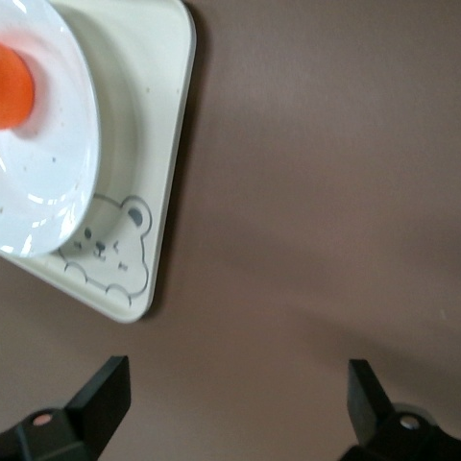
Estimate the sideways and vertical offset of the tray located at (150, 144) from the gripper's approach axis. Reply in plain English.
To line the gripper up with the tray located at (150, 144) in its own frame, it should move 3.2 inches left and 4.5 inches up.

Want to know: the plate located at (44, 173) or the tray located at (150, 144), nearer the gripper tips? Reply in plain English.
Of the plate located at (44, 173) and the tray located at (150, 144), the one closer to the gripper's fingertips is the tray.

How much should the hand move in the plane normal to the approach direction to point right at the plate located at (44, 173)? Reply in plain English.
To center the plate located at (44, 173) on the tool axis, the gripper moves 7.8 inches left and 3.7 inches up.

